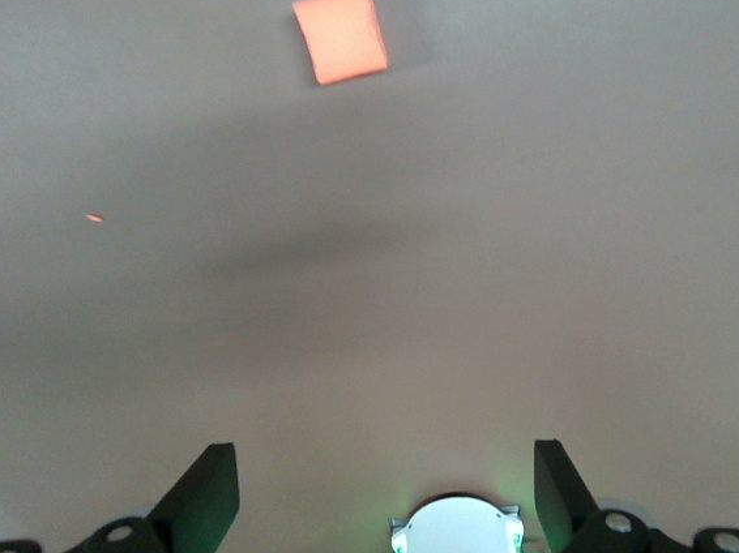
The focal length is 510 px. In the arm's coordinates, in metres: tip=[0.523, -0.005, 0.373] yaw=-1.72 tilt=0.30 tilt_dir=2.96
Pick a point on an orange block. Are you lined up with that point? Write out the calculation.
Orange block: pixel (340, 24)
Where the gripper would land: (408, 170)
Error right in the image: about -0.055 m
Error up in the image: about 0.134 m
Image right, in the arm's axes = (cos(yaw), sin(yaw)) = (cos(-1.72), sin(-1.72)) = (-0.149, -0.989)
Image up, in the arm's axes = (-sin(yaw), cos(yaw)) = (0.989, -0.149)
Move = error right * image right + error up * image up = -0.055 * (-0.149, -0.989) + 0.134 * (0.989, -0.149) = (0.141, 0.034) m
Target = tip + move = (0.523, -0.005) + (0.141, 0.034) = (0.664, 0.029) m
Distance to move = sqrt(0.141^2 + 0.034^2) = 0.145 m
Lined up (within 0.02 m)? 0.145 >= 0.02, so no
